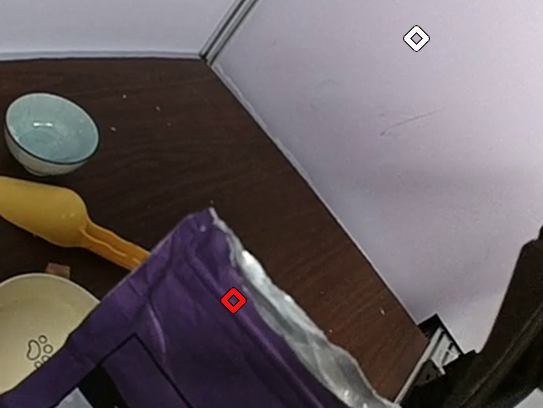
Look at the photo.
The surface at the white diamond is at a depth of 73.3cm.
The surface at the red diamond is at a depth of 12.2cm.
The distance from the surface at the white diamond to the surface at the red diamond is 73.4cm.
